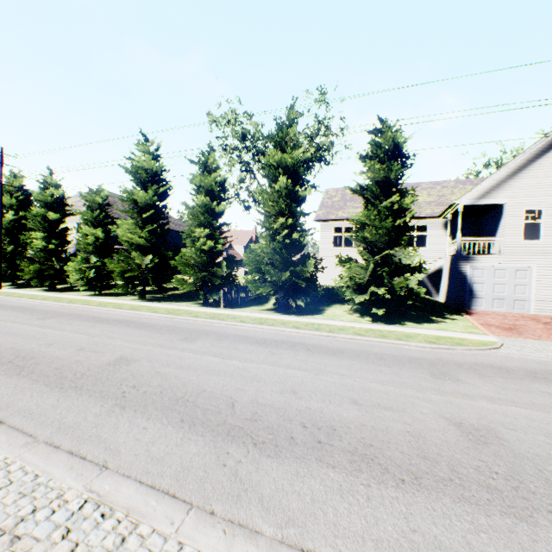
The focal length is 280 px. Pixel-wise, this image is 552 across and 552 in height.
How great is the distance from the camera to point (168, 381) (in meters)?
6.23

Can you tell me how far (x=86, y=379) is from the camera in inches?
243

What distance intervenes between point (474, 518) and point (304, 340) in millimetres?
7572

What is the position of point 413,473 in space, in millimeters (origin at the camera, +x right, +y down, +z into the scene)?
(1818, 2604, 3646)

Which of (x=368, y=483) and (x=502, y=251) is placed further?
(x=502, y=251)

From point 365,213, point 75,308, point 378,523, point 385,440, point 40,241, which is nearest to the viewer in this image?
point 378,523

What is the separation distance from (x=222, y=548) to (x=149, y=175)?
22244 millimetres

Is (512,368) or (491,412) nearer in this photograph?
(491,412)

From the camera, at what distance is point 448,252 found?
794 inches

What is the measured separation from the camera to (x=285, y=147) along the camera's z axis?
15.8m

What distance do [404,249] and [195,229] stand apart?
12966mm

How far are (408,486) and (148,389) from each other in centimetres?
493

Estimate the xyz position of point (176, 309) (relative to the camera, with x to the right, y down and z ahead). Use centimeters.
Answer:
(-587, 196, 1625)

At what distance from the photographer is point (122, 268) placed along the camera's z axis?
62.3ft

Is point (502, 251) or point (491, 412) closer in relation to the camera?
point (491, 412)

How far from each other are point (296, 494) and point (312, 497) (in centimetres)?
19

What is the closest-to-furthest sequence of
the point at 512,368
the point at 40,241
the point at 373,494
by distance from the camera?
the point at 373,494 → the point at 512,368 → the point at 40,241

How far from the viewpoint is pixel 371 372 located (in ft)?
24.0

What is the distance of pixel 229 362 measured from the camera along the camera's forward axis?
25.1ft

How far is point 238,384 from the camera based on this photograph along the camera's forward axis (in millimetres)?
6215

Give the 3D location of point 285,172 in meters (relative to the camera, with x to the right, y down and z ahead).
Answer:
(0.58, -6.10, 16.20)

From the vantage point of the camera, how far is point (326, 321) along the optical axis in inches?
555

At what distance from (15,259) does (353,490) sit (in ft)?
116
